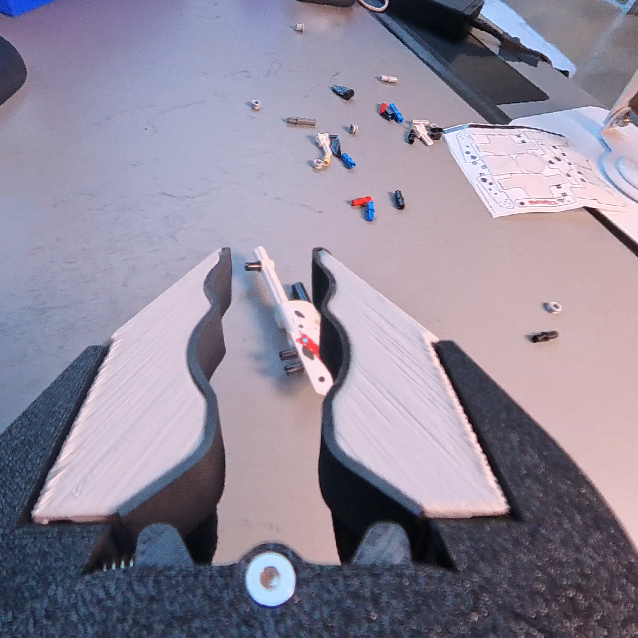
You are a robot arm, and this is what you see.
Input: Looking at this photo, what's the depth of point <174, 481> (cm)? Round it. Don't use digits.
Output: seven centimetres
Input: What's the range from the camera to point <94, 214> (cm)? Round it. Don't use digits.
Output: twenty-five centimetres
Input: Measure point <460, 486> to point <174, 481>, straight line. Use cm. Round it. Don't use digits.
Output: four centimetres
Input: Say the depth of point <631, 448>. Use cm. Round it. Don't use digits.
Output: twenty-five centimetres
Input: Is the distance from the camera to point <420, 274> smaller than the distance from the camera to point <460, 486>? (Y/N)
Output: N
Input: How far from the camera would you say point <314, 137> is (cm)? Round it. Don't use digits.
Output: thirty-four centimetres
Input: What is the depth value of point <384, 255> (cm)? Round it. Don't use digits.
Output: twenty-nine centimetres
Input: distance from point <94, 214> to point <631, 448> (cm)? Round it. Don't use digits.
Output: thirty-three centimetres
